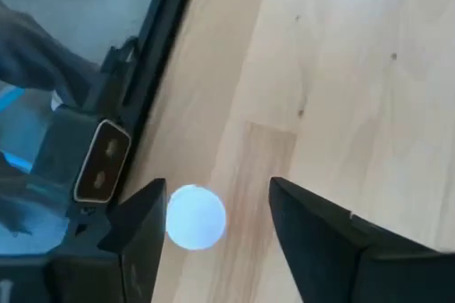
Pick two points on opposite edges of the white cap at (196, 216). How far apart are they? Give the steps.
Physical size ≈ 2.7 cm
Edges: (196, 186), (196, 249)
Apparent size = 249 - 186 = 63 px
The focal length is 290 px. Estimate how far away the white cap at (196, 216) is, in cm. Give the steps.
Depth = focal length × physical size / apparent size = 290 × 2.7 / 63 = 12.4 cm
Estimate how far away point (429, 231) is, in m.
0.174
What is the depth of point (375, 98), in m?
0.191
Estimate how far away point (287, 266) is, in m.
0.177
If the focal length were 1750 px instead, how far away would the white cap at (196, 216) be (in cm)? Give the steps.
Depth = focal length × physical size / apparent size = 1750 × 2.7 / 63 = 75.0 cm
